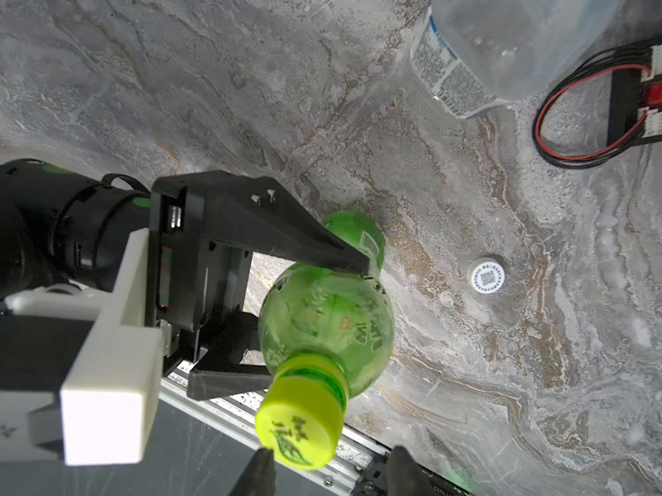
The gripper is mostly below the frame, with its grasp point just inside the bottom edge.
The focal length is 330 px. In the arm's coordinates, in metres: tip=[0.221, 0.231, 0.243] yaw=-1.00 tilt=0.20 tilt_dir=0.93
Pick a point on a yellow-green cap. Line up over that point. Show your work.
Yellow-green cap: at (298, 425)
Where the gripper would land: (337, 440)
Offset right in the image: about -0.013 m
Offset up in the image: about 0.004 m
Image right, in the arm's axes = (cos(yaw), sin(yaw)) = (cos(-1.00), sin(-1.00)) = (0.540, -0.841)
Image up, in the arm's axes = (-sin(yaw), cos(yaw)) = (0.841, 0.540)
Move = offset right * image right + offset up * image up = -0.013 * (0.540, -0.841) + 0.004 * (0.841, 0.540) = (-0.004, 0.013) m
New position = tip + move = (0.221, 0.231) + (-0.004, 0.013) = (0.217, 0.244) m
Distance to move = sqrt((-0.004)^2 + 0.013^2) = 0.014 m
Lined up before moving (within 0.02 m)? 0.014 < 0.02, so yes
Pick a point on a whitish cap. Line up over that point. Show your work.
Whitish cap: at (486, 276)
Where the gripper would land: (337, 440)
Offset right in the image: about 0.125 m
Offset up in the image: about -0.003 m
Image right, in the arm's axes = (cos(yaw), sin(yaw)) = (cos(-1.00), sin(-1.00)) = (0.540, -0.841)
Image up, in the arm's axes = (-sin(yaw), cos(yaw)) = (0.841, 0.540)
Move = offset right * image right + offset up * image up = 0.125 * (0.540, -0.841) + (-0.003) * (0.841, 0.540) = (0.065, -0.107) m
New position = tip + move = (0.221, 0.231) + (0.065, -0.107) = (0.286, 0.124) m
Distance to move = sqrt(0.065^2 + (-0.107)^2) = 0.125 m
Lined up before moving (within 0.02 m)? 0.125 >= 0.02, so no
